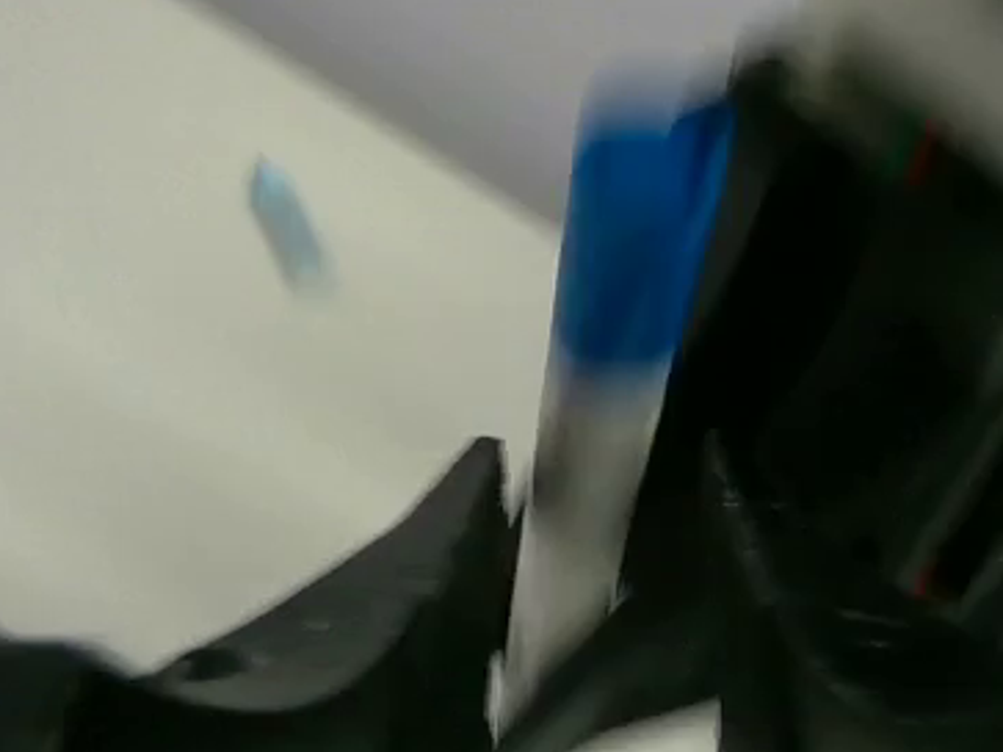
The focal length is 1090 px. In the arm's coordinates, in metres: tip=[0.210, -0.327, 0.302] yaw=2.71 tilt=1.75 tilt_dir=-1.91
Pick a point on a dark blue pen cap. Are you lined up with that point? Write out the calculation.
Dark blue pen cap: at (653, 153)
Where the gripper would land if it went straight down: (597, 458)
Error right in the image ≈ -0.020 m, ignoring height (the point only appears right of the landing spot because of the viewpoint)
Error up in the image ≈ -0.010 m, ignoring height (the point only appears above the landing spot because of the viewpoint)
Image right, in the arm's axes = (cos(yaw), sin(yaw)) = (cos(2.71), sin(2.71)) = (-0.908, 0.418)
Image up, in the arm's axes = (-sin(yaw), cos(yaw)) = (-0.418, -0.908)
Move = error right × image right + error up × image up = -0.020 × (-0.908, 0.418) + (-0.010) × (-0.418, -0.908) = (0.022, 0.001) m
New position = tip + move = (0.210, -0.327) + (0.022, 0.001) = (0.232, -0.326) m
Length of the move = √(0.022² + 0.001²) = 0.022 m
Lined up (within 0.02 m)? 0.022 ≥ 0.02, so no
